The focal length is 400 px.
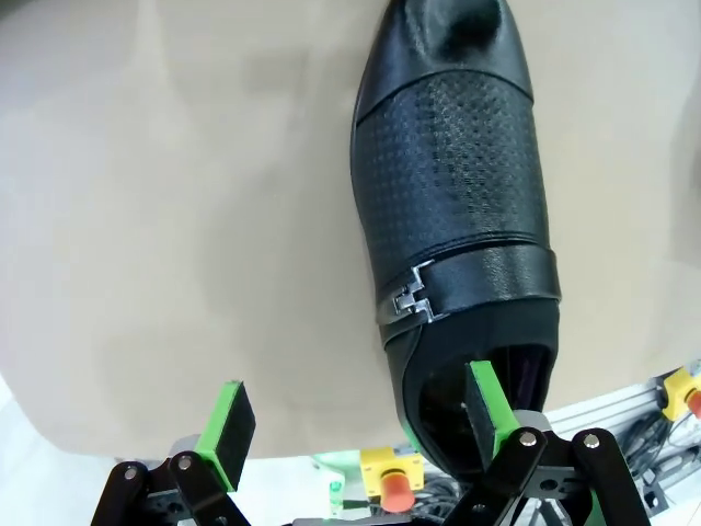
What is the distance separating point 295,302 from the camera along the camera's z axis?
0.784 ft

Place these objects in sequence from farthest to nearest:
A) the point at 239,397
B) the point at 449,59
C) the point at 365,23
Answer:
the point at 365,23 > the point at 449,59 > the point at 239,397

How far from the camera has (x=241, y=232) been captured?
219mm

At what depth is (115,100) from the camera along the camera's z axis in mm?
182

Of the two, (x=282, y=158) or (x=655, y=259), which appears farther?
(x=655, y=259)

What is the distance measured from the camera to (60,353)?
245 millimetres

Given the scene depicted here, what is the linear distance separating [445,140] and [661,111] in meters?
0.189

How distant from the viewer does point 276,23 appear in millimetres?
175

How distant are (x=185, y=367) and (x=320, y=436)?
11.4 centimetres

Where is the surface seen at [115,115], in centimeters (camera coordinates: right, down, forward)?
(-13.5, -8.8, 18.6)

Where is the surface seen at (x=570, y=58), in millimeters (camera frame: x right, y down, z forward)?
(129, -125, 187)

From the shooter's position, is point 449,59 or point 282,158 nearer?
point 449,59

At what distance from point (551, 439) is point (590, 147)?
0.637 feet

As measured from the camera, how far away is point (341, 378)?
26.4 cm

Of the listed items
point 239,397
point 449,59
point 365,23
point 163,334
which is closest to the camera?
point 239,397

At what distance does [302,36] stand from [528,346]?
18.4cm

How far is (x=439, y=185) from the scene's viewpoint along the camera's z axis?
158 mm

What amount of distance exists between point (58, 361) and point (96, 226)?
13.0 centimetres

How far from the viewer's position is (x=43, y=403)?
265 millimetres

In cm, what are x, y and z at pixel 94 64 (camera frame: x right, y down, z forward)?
(-14.8, -11.8, 17.2)

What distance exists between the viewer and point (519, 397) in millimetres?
170

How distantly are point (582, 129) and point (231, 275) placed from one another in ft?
0.761
